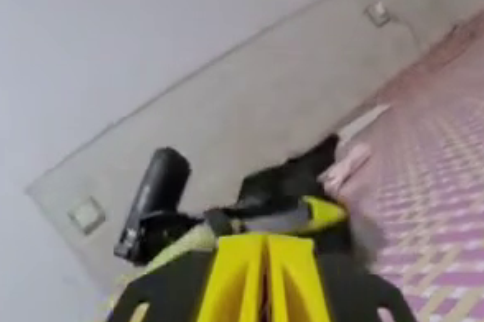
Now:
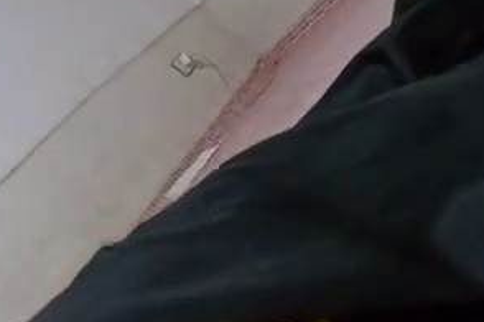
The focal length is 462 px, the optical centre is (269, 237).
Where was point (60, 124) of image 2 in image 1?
[242, 43]
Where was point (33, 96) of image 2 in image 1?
[222, 11]
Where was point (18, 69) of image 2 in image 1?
out of view
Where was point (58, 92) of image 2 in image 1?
[247, 13]
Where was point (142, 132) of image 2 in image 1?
[321, 71]
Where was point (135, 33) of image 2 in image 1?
out of view
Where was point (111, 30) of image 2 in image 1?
out of view
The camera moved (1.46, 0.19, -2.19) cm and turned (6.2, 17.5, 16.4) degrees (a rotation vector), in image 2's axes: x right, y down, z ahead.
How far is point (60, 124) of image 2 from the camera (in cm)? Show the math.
Match in image 1: (242, 43)
Lens distortion: too large to triangulate
Depth by eye ≈ 173.5 cm
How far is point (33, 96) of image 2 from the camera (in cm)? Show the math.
Match in image 1: (222, 11)
Lens distortion: too large to triangulate
Depth by eye ≈ 169.9 cm
